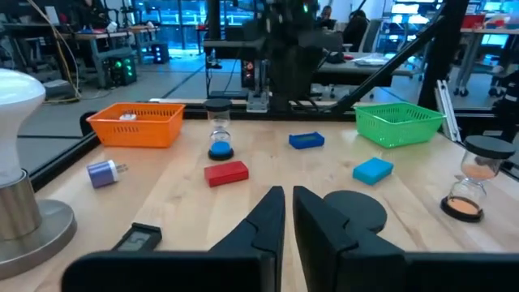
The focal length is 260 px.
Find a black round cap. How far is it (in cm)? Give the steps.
Pixel: (219, 105)
Endpoints: (204, 105), (230, 105)
Apparent size = 230 - 204 = 26 px
True size ~ 4.1 cm
Distance = focal length * true size / apparent size = 260 * 4.1 / 26 = 41.0 cm
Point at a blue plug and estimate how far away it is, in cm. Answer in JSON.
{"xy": [375, 169], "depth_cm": 40.6}
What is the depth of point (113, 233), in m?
0.30
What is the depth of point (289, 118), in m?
0.64
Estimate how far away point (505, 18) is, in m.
2.97
